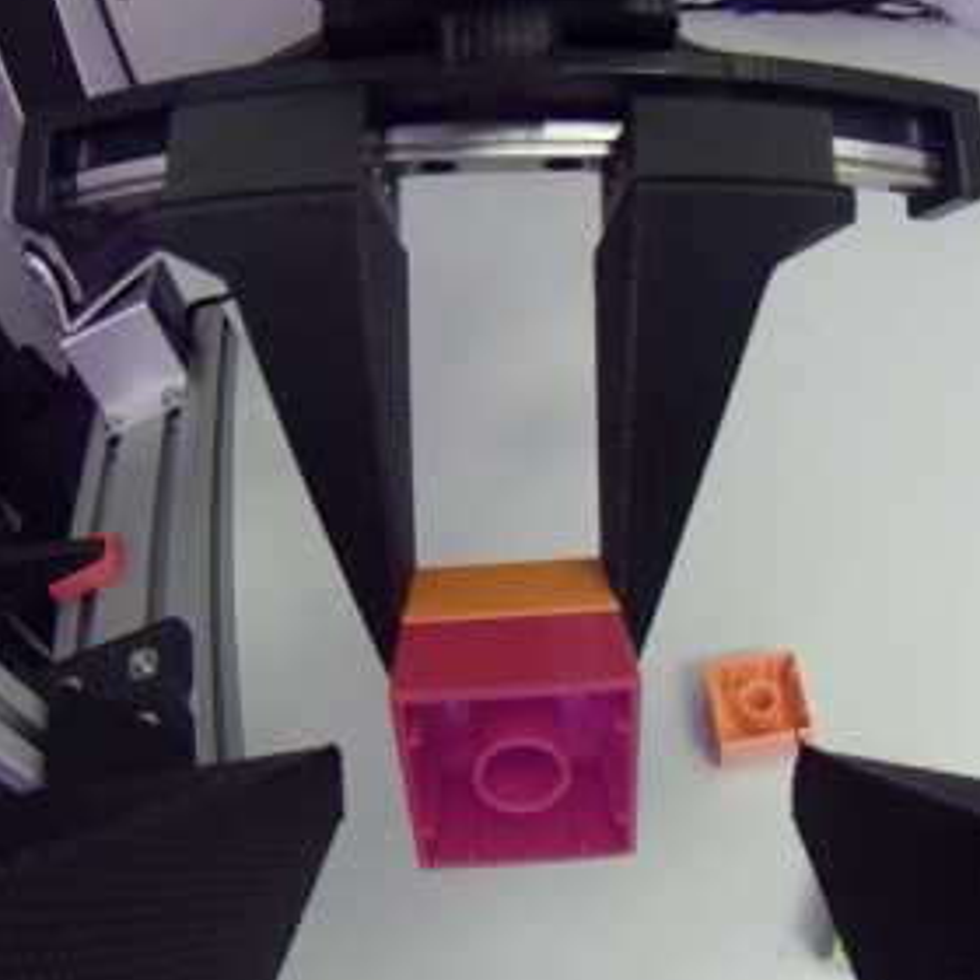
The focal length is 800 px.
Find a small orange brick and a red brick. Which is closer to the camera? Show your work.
Small orange brick: pixel (757, 701), depth ≈ 26.3 cm
Red brick: pixel (516, 750), depth ≈ 12.6 cm
Comparison: 12.6 < 26.3
Closer: red brick
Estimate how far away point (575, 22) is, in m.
0.088
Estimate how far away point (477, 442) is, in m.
0.385
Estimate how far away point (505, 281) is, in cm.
47.5
